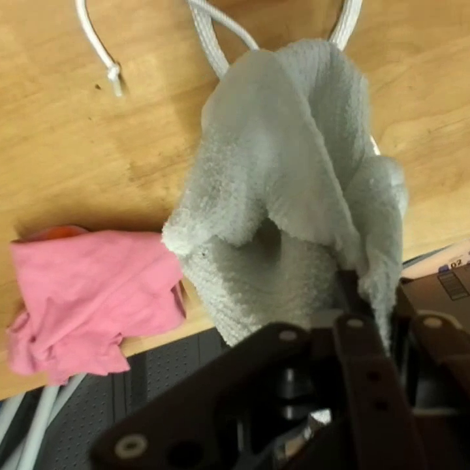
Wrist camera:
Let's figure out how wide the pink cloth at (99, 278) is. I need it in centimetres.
14cm
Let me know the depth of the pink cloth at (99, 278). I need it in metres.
0.43m
